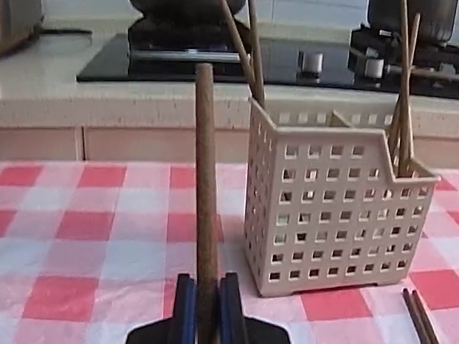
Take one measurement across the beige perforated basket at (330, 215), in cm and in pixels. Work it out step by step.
True size ≈ 14.6 cm
Edges: (340, 286), (342, 114)
Size in pixels = √((342 - 340)² + (286 - 114)²) = 172 px
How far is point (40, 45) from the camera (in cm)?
90.3
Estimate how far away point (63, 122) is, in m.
0.559
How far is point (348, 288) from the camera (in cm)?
37.9
